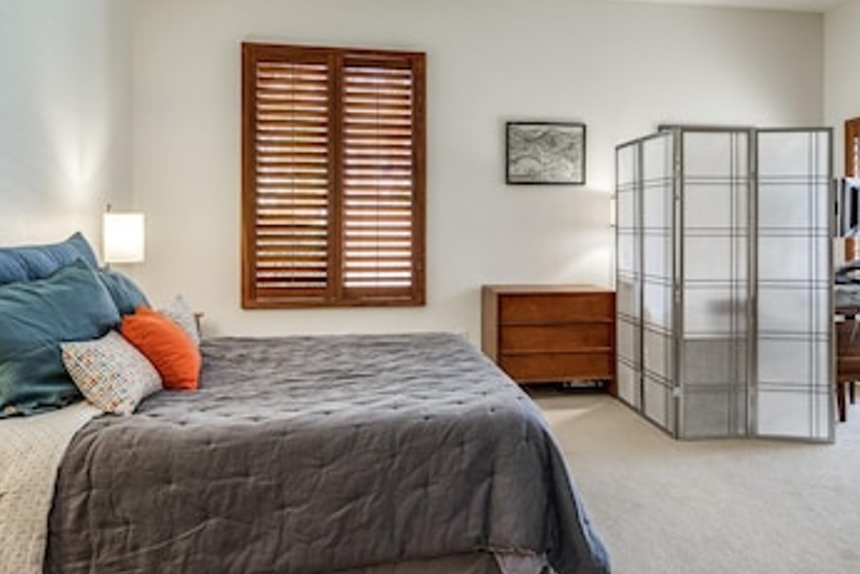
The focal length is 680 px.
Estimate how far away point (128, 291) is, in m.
2.775
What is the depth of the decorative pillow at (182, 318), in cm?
300.4
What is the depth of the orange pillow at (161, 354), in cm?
234.6
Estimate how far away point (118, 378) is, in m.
1.987
